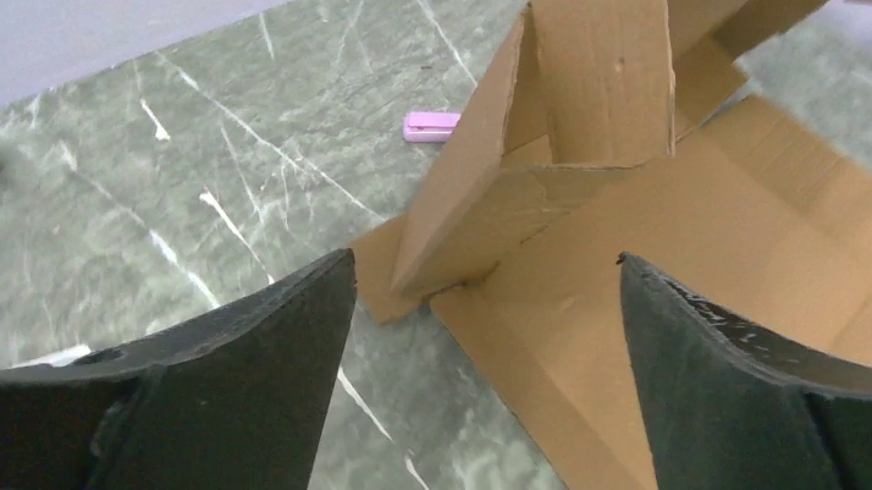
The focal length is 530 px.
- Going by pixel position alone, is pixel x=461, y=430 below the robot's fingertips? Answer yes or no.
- Yes
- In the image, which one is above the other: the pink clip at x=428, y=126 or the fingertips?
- The pink clip at x=428, y=126
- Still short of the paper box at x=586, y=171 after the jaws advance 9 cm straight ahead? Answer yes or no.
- No
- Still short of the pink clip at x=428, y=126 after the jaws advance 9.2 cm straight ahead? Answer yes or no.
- Yes
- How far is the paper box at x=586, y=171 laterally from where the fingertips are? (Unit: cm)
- 3.2 cm to the right
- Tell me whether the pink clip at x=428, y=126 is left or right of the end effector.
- Left
